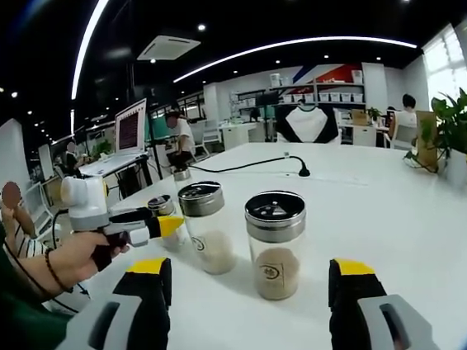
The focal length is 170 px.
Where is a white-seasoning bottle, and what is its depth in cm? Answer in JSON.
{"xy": [205, 226], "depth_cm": 18.8}
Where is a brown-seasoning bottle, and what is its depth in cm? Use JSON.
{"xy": [275, 243], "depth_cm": 13.5}
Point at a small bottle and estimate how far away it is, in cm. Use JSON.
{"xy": [162, 208], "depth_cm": 24.7}
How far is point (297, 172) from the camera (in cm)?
55.8
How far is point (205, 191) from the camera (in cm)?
19.0
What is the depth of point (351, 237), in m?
0.24
